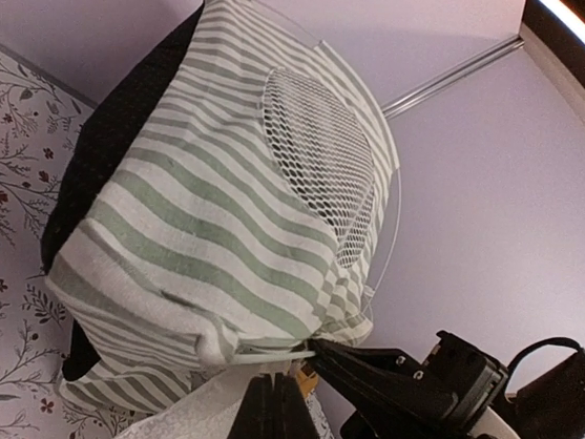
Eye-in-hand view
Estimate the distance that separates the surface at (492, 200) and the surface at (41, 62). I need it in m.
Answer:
Approximately 0.956 metres
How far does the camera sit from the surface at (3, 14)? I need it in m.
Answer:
Approximately 0.314 metres
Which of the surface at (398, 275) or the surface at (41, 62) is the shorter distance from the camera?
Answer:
The surface at (41, 62)
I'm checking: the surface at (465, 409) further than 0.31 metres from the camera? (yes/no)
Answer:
No
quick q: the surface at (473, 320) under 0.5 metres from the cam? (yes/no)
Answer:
No
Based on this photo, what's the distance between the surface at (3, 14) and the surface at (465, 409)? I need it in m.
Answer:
Approximately 0.628 metres
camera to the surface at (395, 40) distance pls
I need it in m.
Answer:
Approximately 0.684 metres
